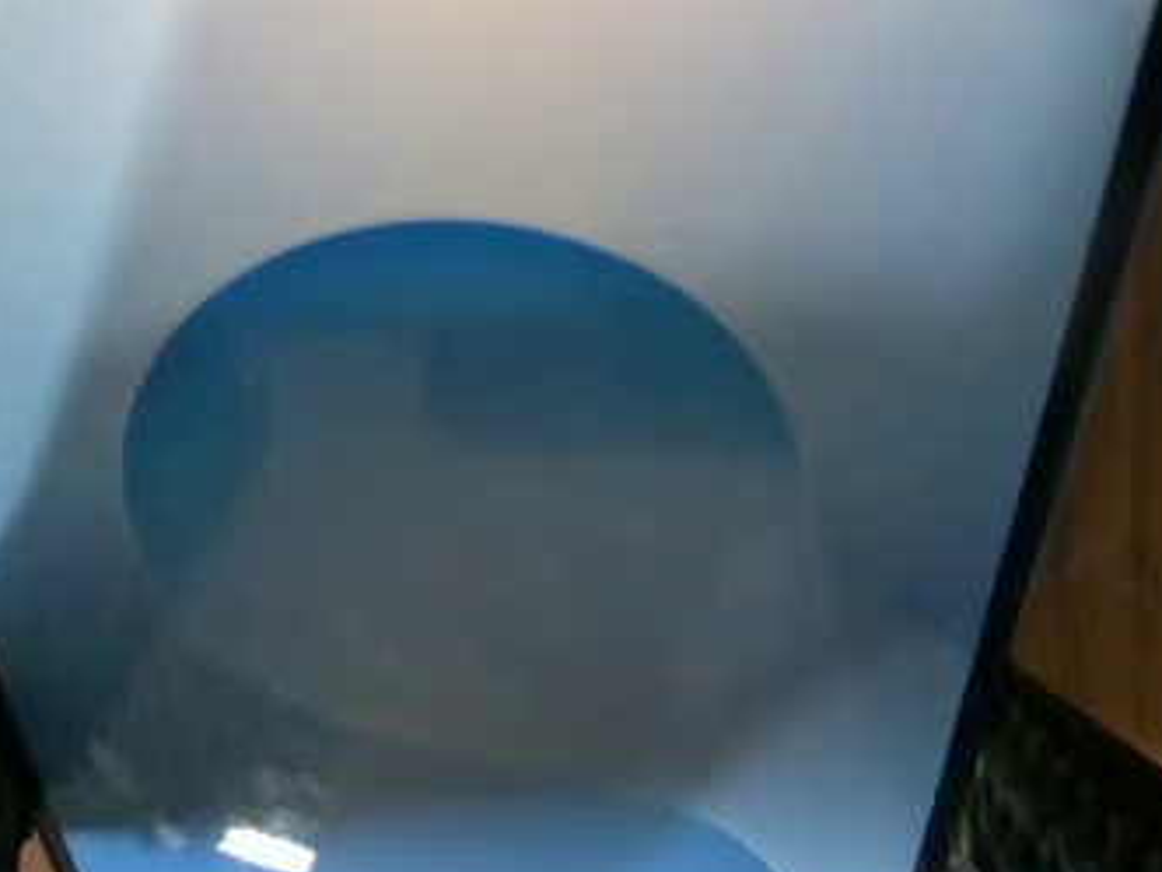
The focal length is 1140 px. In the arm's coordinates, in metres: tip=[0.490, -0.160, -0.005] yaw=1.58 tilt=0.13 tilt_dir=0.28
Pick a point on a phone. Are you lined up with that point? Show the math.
Phone: pixel (453, 92)
Spot straight below the gripper: (483, 719)
Error right in the picture ~ -0.002 m
Error up in the picture ~ 0.056 m
Picture right, in the arm's axes = (cos(yaw), sin(yaw)) = (cos(1.58), sin(1.58)) = (-0.009, 1.000)
Picture up, in the arm's axes = (-sin(yaw), cos(yaw)) = (-1.000, -0.009)
Move = error right * picture right + error up * picture up = -0.002 * (-0.009, 1.000) + 0.056 * (-1.000, -0.009) = (-0.056, -0.003) m
New position = tip + move = (0.490, -0.160) + (-0.056, -0.003) = (0.434, -0.163) m
Length of the move = sqrt((-0.056)**2 + (-0.003)**2) = 0.056 m
Lined up (within 0.02 m)? 0.056 >= 0.02, so no
